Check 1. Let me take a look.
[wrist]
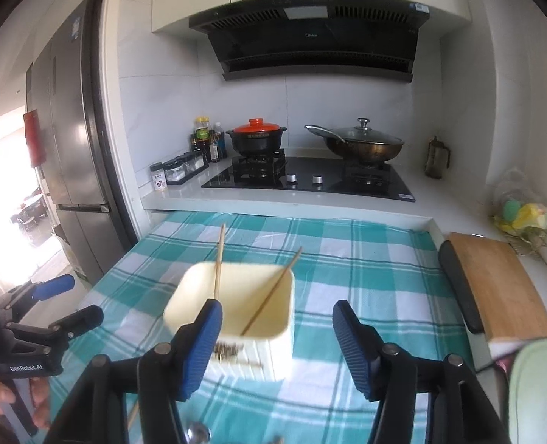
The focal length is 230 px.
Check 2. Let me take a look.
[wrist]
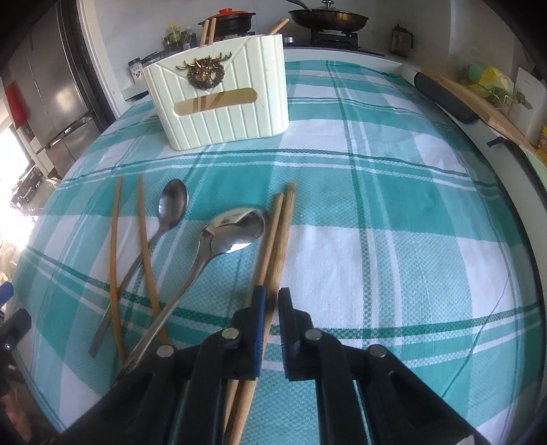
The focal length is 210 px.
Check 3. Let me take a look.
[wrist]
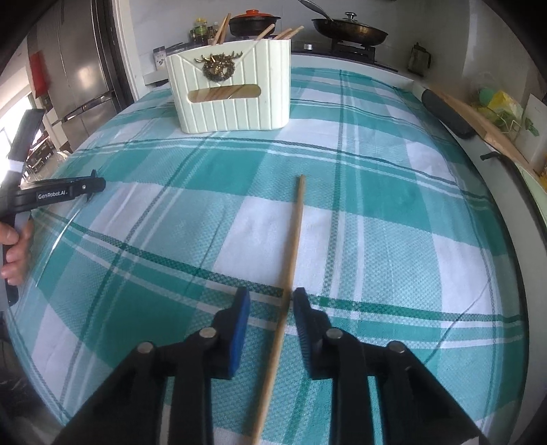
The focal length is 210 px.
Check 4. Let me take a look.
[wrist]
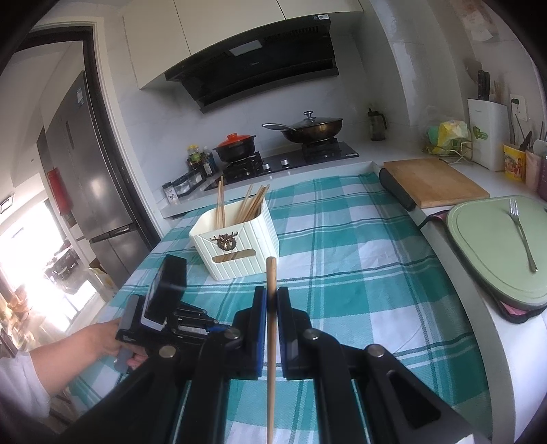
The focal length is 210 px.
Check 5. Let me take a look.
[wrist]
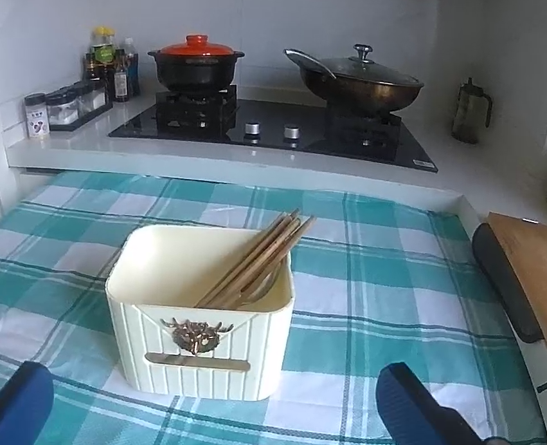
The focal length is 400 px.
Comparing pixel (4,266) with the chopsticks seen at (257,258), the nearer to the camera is the chopsticks seen at (257,258).
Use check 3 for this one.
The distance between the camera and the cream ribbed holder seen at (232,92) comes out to 20.8 cm.
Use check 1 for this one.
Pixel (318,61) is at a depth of 83.5 cm.
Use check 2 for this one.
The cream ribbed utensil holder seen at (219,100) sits 18.5 cm from the camera.
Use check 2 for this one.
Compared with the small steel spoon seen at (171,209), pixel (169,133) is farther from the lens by 5.3 cm.
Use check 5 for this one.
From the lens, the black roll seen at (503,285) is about 50.6 cm away.
